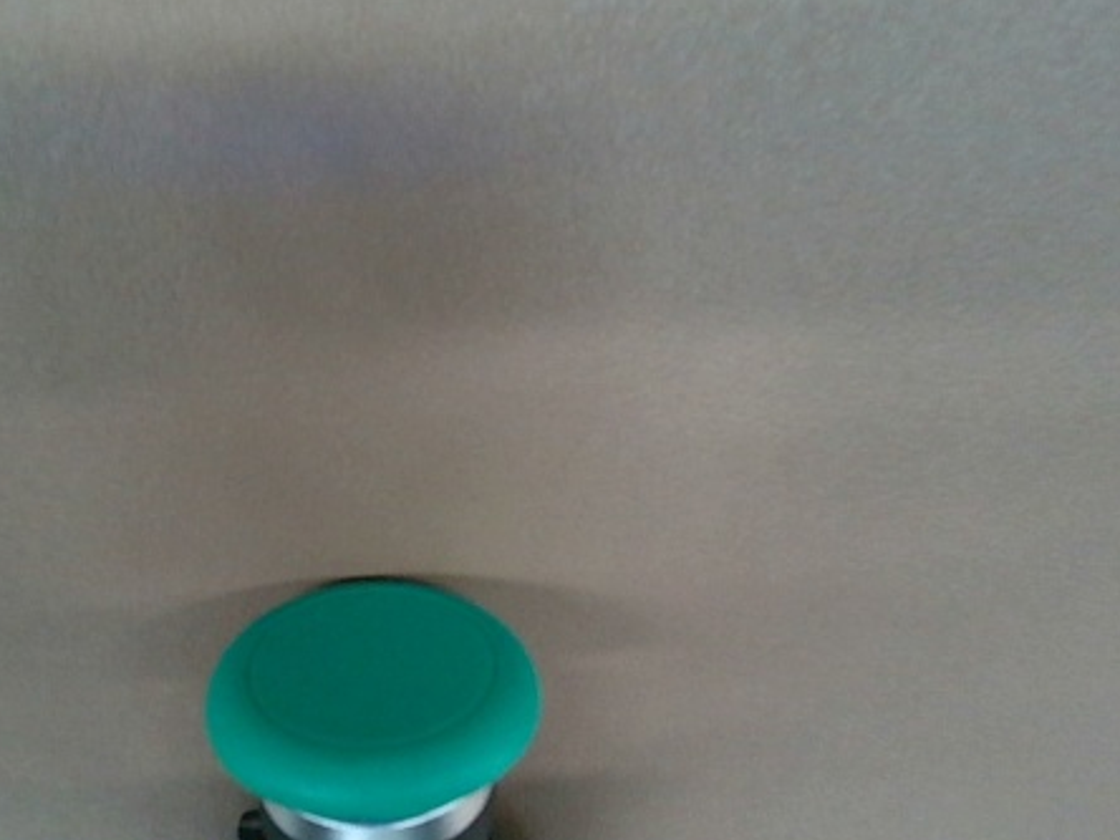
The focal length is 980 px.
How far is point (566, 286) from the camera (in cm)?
11.1
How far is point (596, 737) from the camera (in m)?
0.143
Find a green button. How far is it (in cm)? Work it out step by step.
Location: (379, 700)
Edge pixels: (208, 701), (538, 701)
Apparent span = 538 - 208 = 330 px
Actual span: about 3.8 cm
Distance from the camera = focal length * actual span / apparent span = 980 * 3.8 / 330 = 11.3 cm
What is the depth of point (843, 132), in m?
0.104
